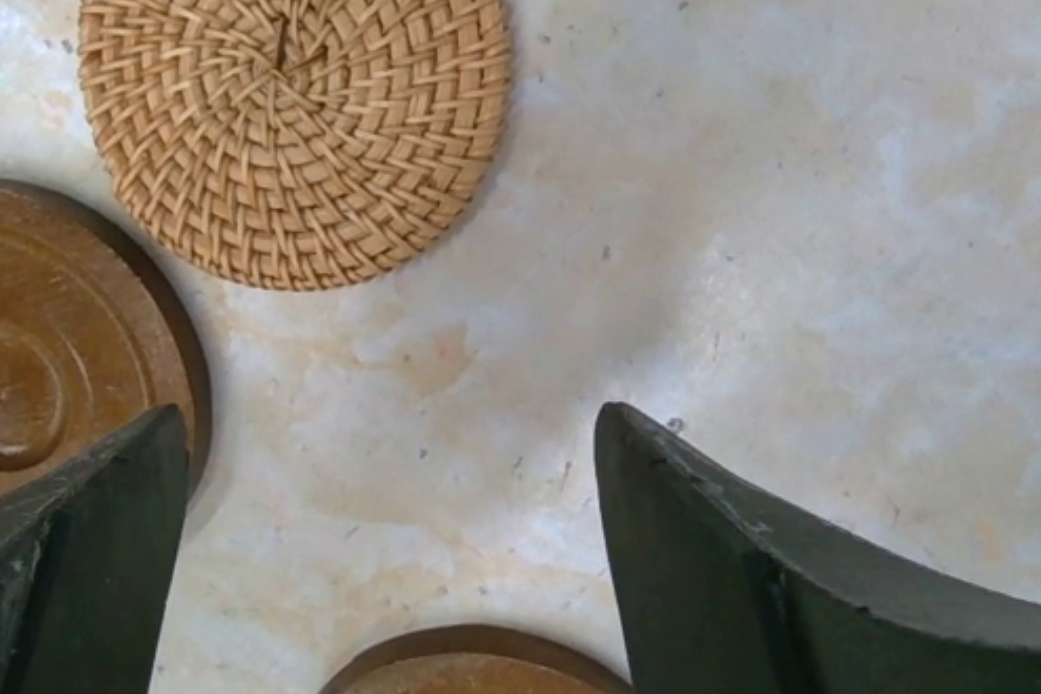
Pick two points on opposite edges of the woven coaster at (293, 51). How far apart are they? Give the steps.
Physical size ≈ 9.8 cm
Opposite edges: (78, 55), (514, 55)
Apparent size = 514 - 78 = 436 px
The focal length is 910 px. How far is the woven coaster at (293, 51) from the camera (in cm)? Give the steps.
Distance from the camera = focal length × physical size / apparent size = 910 × 9.8 / 436 = 20.5 cm
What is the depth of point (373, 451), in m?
0.223
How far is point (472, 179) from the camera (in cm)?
19.7
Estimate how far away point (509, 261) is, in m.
0.206
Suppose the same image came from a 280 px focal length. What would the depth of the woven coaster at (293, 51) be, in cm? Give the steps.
Distance from the camera = focal length × physical size / apparent size = 280 × 9.8 / 436 = 6.3 cm
